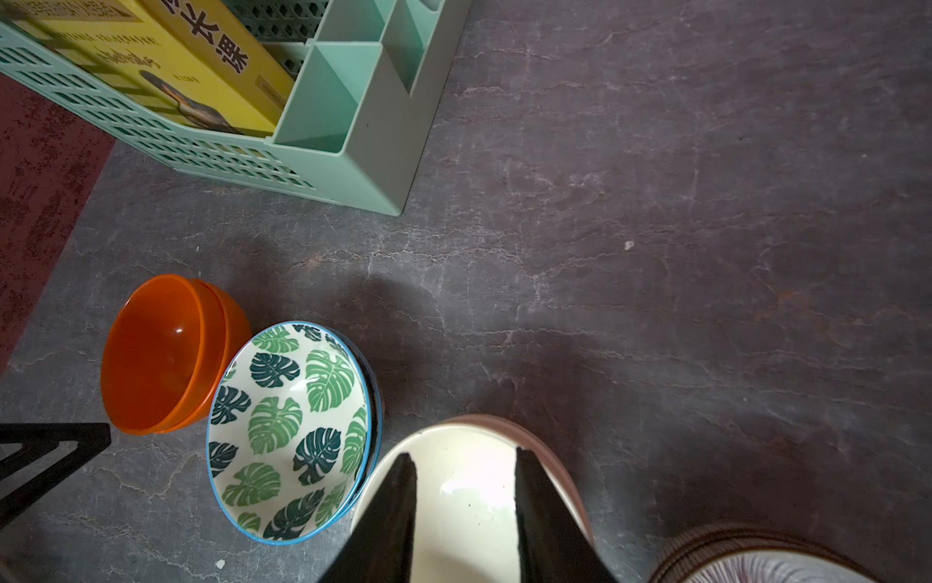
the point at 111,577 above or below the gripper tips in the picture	Below.
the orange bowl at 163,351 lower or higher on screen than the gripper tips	Higher.
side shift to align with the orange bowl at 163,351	Left 25.8 cm.
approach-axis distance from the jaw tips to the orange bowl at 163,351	16.4 cm.
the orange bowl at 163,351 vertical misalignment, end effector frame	Down 8.6 cm.
